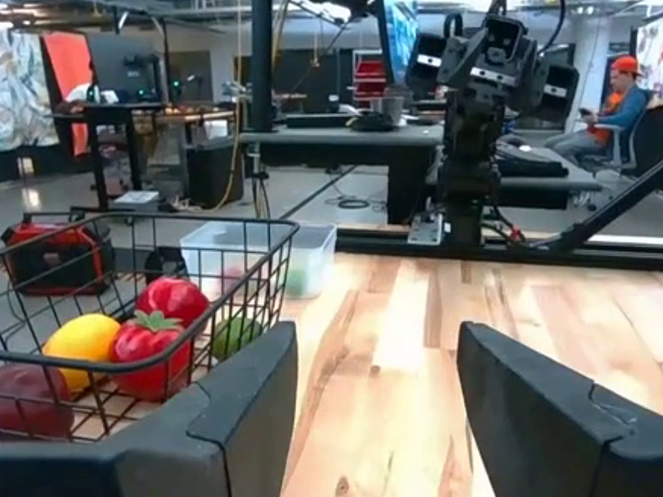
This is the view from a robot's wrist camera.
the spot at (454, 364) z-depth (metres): 0.461
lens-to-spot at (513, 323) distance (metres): 0.539
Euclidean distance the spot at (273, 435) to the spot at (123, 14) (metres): 5.974
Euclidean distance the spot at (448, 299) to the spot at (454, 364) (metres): 0.153
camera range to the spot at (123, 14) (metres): 5.093
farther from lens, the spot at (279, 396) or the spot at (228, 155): spot at (228, 155)
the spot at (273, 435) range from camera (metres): 0.082
